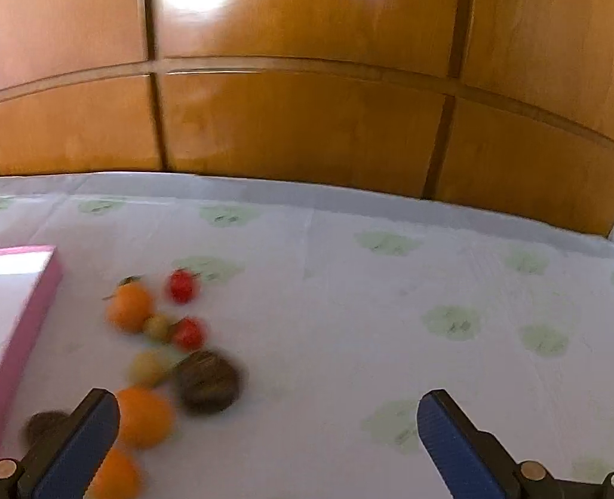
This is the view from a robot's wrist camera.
Q: Which is the more faraway one, the surface at <83, 311> or the surface at <134, 25>?
A: The surface at <134, 25>.
Q: Under 700 mm from the camera, the surface at <134, 241>? Answer yes or no.
A: Yes.
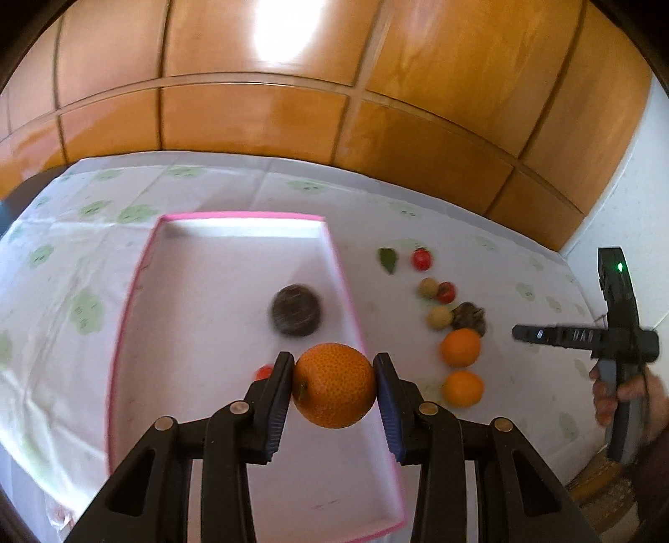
Q: Which is the more faraway one, the surface at <278, 418> or the surface at <259, 353>?
A: The surface at <259, 353>.
Q: Under 800 mm from the camera, the surface at <388, 214>? Answer yes or no.
A: Yes.
